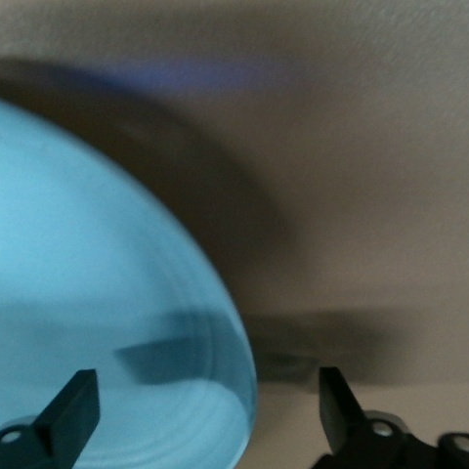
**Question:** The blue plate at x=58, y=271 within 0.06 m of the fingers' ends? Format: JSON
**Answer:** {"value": false}

